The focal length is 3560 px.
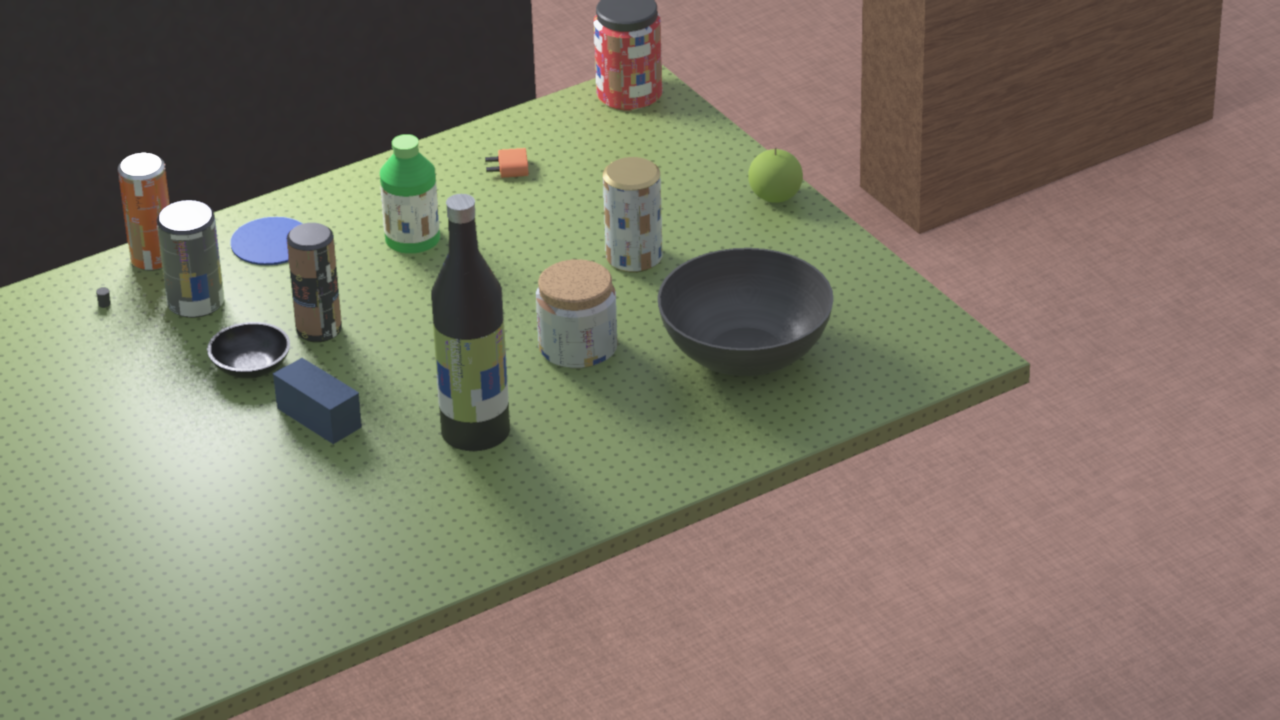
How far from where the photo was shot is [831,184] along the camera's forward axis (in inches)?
226.96

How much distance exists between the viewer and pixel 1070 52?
561.6 centimetres

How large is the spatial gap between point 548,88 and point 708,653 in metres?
1.471

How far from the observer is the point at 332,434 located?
3.872 m

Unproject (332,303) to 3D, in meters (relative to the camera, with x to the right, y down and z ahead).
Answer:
(-0.346, -0.064, 4.007)

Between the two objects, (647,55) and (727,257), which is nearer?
(727,257)

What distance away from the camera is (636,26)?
4.335m

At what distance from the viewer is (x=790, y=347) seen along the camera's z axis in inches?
153.22

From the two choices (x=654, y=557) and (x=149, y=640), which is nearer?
(x=149, y=640)

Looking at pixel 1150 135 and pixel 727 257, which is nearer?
pixel 727 257

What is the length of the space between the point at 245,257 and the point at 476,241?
515 millimetres

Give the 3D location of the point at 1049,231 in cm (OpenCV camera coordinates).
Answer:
(64.9, -20.4, 564.2)

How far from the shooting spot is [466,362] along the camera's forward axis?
12.444 ft

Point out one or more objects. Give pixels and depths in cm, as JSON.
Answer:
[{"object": "plug", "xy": [509, 163], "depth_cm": 428.3}, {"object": "bottle", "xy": [409, 198], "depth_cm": 412.4}]

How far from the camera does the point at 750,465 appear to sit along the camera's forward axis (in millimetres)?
3833

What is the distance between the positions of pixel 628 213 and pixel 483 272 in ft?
1.188

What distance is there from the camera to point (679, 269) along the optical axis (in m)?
4.005

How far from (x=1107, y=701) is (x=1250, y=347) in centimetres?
84.2
